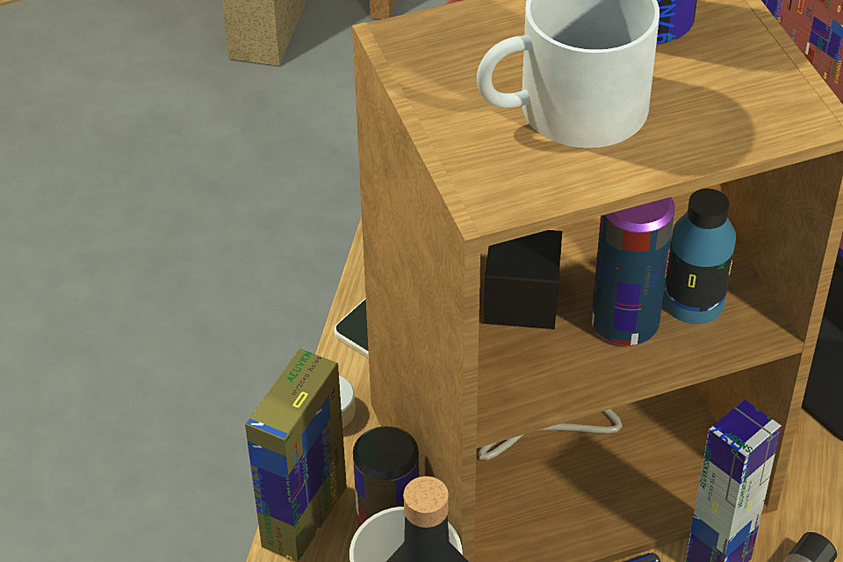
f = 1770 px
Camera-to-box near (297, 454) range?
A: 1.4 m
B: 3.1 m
A
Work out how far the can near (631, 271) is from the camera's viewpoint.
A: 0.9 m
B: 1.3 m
B
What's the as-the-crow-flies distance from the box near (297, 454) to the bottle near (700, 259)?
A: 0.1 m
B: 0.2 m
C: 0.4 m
C
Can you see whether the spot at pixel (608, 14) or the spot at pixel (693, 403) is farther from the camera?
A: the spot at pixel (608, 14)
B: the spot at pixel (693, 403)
B
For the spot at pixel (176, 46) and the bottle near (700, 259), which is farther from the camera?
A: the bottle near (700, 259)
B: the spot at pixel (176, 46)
B
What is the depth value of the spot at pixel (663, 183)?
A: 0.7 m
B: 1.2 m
B
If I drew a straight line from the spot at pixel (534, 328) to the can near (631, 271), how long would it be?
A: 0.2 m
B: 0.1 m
B
